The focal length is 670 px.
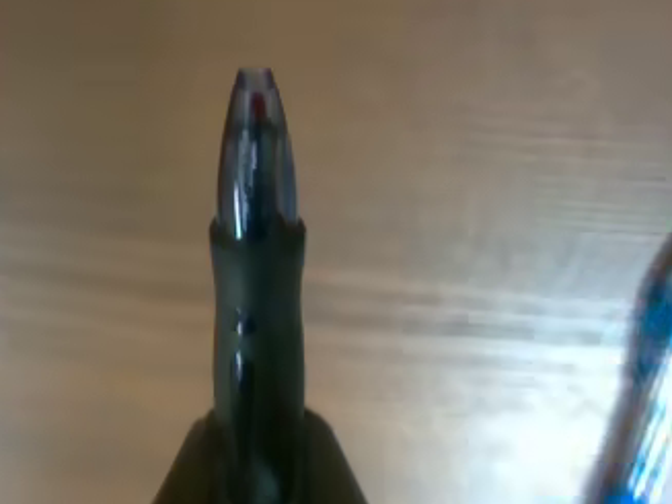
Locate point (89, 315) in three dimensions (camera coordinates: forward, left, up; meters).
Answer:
(0.214, 0.081, -0.021)

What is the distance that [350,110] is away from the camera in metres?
0.19

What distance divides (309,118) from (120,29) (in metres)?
0.06

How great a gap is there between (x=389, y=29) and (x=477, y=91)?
3.0 cm

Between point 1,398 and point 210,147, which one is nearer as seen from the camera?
point 210,147

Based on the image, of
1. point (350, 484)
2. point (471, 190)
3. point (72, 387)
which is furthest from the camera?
point (72, 387)

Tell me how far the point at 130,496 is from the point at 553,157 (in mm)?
186

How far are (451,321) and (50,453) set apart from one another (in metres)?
0.15

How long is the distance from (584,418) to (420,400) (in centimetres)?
5.2

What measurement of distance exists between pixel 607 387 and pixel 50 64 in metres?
0.20

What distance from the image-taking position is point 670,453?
23.2cm

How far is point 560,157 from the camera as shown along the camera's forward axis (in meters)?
0.19

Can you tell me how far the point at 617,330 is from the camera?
0.703 feet

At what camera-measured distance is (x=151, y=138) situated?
7.50 inches

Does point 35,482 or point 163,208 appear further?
point 35,482

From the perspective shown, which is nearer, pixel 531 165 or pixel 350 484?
pixel 350 484

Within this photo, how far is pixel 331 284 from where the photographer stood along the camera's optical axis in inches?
8.21

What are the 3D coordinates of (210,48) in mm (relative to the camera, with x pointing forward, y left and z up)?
(180, 35, 57)

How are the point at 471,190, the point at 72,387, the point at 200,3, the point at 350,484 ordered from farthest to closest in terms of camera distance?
the point at 72,387 → the point at 471,190 → the point at 200,3 → the point at 350,484

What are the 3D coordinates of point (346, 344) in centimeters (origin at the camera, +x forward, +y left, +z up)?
(21.7, -0.3, -2.9)

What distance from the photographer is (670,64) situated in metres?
0.18

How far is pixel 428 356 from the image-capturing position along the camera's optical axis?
8.62 inches

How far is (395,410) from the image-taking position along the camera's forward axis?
8.95 inches
